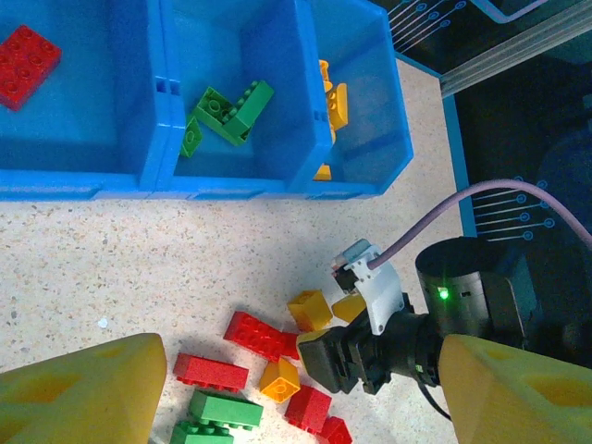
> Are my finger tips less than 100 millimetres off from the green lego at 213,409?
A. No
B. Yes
A.
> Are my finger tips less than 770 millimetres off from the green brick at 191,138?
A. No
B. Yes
B.
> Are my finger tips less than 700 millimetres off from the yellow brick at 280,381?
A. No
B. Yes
B.
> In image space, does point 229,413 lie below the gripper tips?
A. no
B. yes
B.
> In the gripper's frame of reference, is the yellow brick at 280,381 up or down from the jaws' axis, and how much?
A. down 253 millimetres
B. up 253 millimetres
A.
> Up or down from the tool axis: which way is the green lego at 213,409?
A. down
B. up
A.
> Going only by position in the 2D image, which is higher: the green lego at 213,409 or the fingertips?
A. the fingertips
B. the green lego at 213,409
A.
